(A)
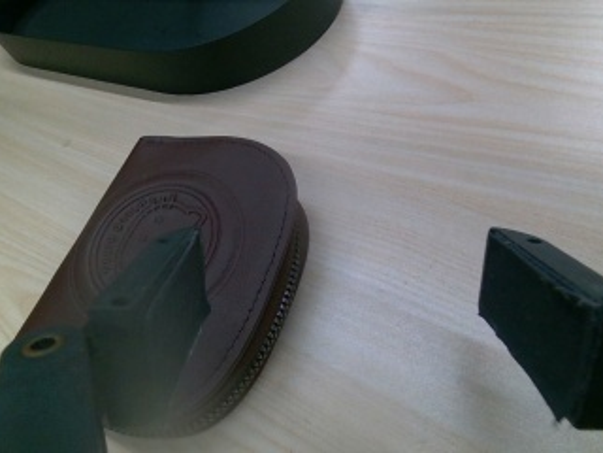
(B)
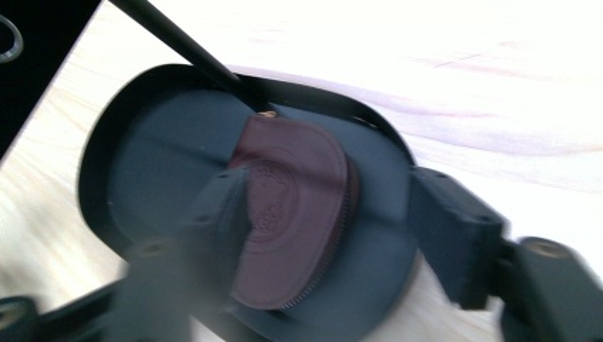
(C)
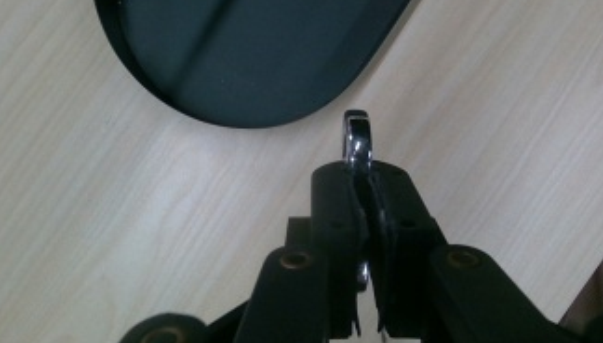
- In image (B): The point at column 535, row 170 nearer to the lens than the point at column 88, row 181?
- yep
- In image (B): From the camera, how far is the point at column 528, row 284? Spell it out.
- six centimetres
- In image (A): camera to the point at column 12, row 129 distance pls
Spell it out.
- twenty-six centimetres
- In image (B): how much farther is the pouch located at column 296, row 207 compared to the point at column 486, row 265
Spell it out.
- ten centimetres
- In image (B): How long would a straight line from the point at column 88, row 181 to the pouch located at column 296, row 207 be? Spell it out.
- twenty-two centimetres
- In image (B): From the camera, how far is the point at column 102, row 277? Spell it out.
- twenty-six centimetres
